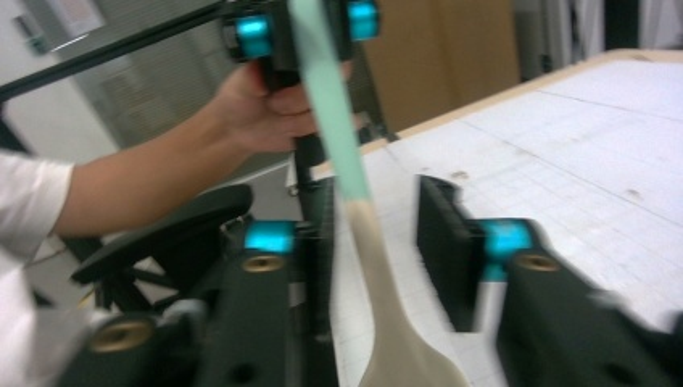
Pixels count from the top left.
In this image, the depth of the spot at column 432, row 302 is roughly 25.2cm.
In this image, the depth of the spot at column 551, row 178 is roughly 33.1cm.
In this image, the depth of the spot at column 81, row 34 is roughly 215.0cm.
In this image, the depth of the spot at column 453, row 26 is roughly 170.9cm.
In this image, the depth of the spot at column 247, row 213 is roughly 47.1cm.
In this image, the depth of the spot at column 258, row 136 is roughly 28.5cm.
